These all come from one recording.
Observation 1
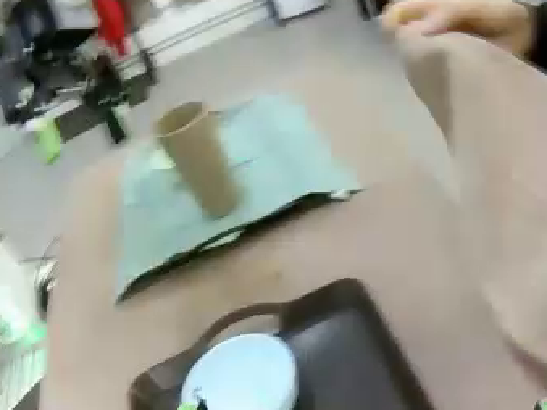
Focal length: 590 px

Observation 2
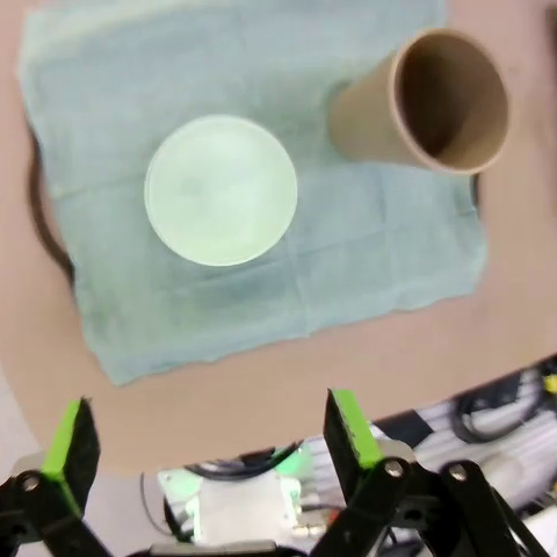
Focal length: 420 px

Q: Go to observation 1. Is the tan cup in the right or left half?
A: left
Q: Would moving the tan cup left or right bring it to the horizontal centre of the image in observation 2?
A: left
